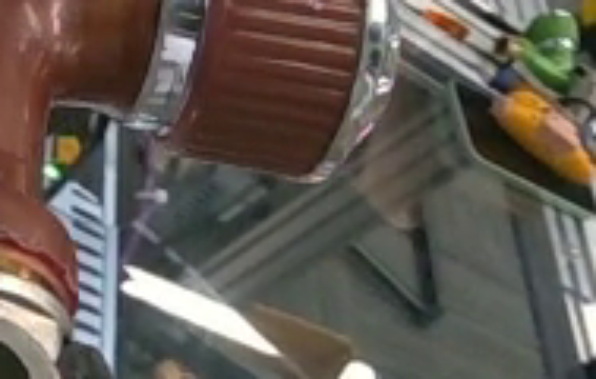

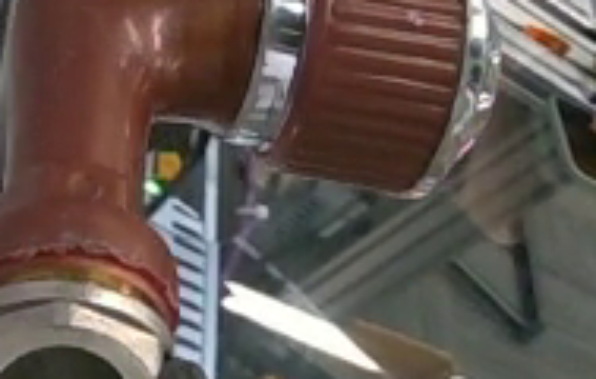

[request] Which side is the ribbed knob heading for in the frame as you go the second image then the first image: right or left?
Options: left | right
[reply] left
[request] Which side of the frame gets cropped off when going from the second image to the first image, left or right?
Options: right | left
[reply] left
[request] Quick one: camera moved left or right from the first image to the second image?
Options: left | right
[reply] left
